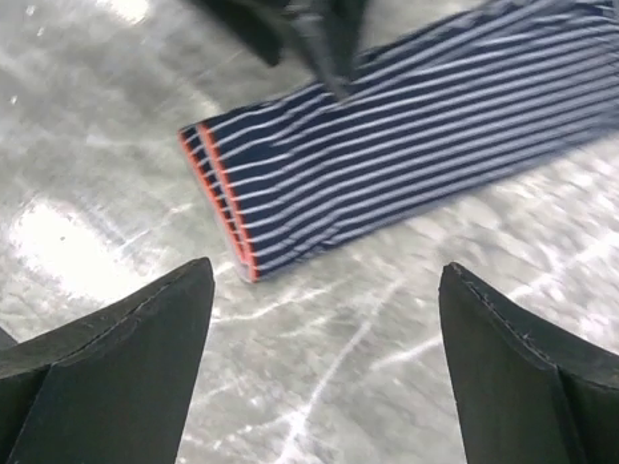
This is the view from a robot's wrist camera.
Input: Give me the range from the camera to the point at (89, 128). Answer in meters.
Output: Around 0.260 metres.
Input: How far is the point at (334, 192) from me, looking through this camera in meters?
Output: Roughly 0.261 metres from the viewpoint.
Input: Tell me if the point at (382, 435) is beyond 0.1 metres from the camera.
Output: Yes
